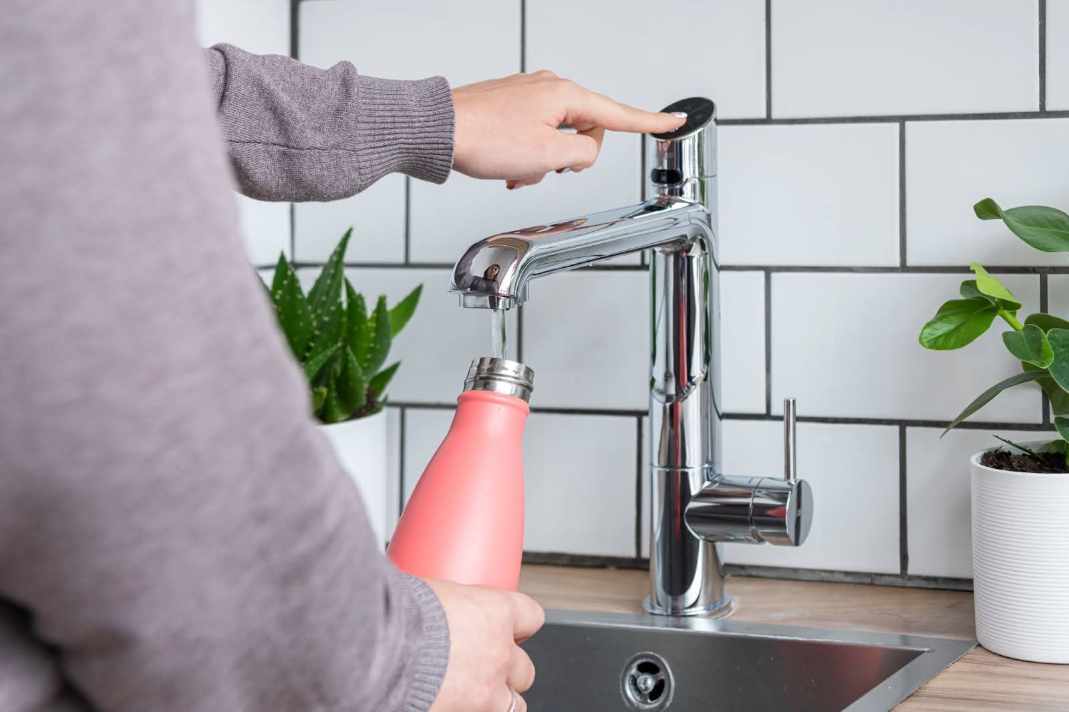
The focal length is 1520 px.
the stainless steel sink depth (from camera): 112.8 cm
viewer distance to the pink water bottle located at [474, 487]: 88.9 cm
spatial distance the white plant pot located at [365, 463] to the ribbed sweater cuff located at [403, 126]: 29.1 cm
relative depth the white plant pot located at [365, 463] wrt point [486, 417]: 29.9 cm
deeper object, point [759, 252] vs the ribbed sweater cuff located at [403, 126]: point [759, 252]
the stainless steel sink located at [723, 665] to the pink water bottle located at [474, 487] dist: 33.4 cm
